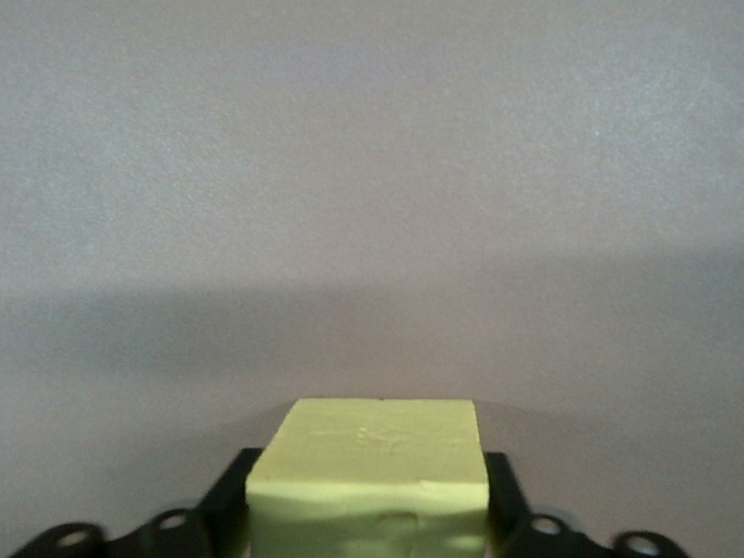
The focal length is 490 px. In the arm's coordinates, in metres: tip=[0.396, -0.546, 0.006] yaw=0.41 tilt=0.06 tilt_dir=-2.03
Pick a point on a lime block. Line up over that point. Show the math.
Lime block: pixel (365, 487)
Going straight down, the gripper lands at: (373, 487)
Error right in the image ≈ 0.004 m
Error up in the image ≈ 0.023 m
Image right, in the arm's axes = (cos(yaw), sin(yaw)) = (cos(0.41), sin(0.41)) = (0.917, 0.399)
Image up, in the arm's axes = (-sin(yaw), cos(yaw)) = (-0.399, 0.917)
Move = error right * image right + error up * image up = 0.004 * (0.917, 0.399) + 0.023 * (-0.399, 0.917) = (-0.006, 0.023) m
Goal = tip + move = (0.396, -0.546) + (-0.006, 0.023) = (0.390, -0.523) m
Distance to move = sqrt((-0.006)^2 + 0.023^2) = 0.024 m
Lined up to begin with (within 0.02 m)? 0.024 >= 0.02, so no
